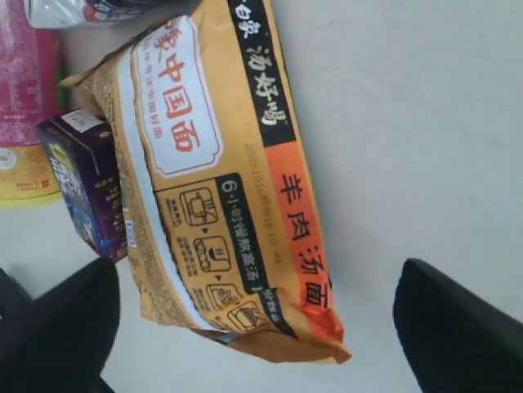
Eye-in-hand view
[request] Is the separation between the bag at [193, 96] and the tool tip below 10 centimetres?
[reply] Yes
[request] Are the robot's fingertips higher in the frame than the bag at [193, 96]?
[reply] No
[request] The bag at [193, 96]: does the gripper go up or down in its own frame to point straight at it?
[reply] Up
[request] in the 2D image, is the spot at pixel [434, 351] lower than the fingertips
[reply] Yes
